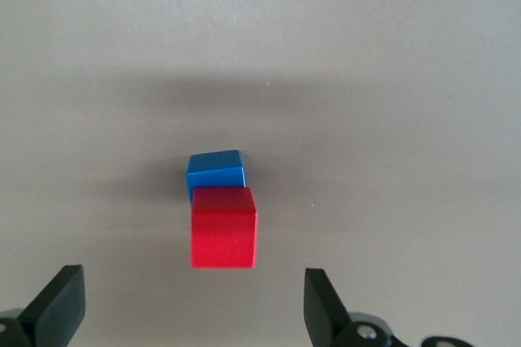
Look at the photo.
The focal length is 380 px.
depth reading for the blue block at (x=212, y=169): 0.32m
remaining stroke from fingertips to the red block at (x=225, y=215): 0.11m
Vertical direction from the tool axis to the blue block at (x=212, y=169) in wrist view: up
required lateral move for the red block at (x=225, y=215): right
